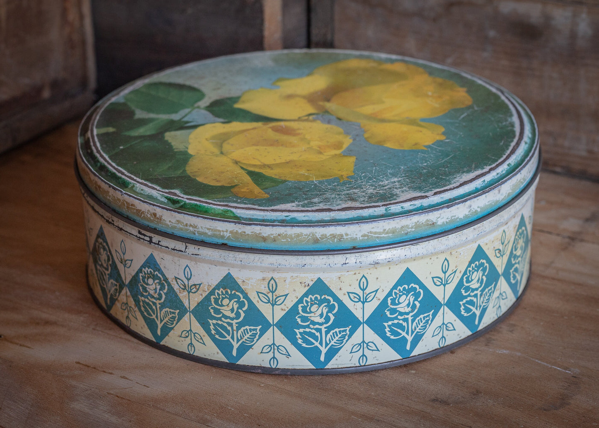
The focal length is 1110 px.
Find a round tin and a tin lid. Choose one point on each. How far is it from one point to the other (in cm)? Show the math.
Round tin: pixel (309, 208), depth ≈ 53.8 cm
Tin lid: pixel (307, 150), depth ≈ 59.7 cm
Offset in the image plane ≈ 3.1 cm
Depth offset = 59.7 − 53.8 = 5.9 cm
Distance = √(offset in the image plane² + depth offset²) = √(3.1² + 5.9²) = 6.7 cm
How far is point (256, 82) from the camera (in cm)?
68.5
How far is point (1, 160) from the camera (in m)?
0.79
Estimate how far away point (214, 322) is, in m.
0.56
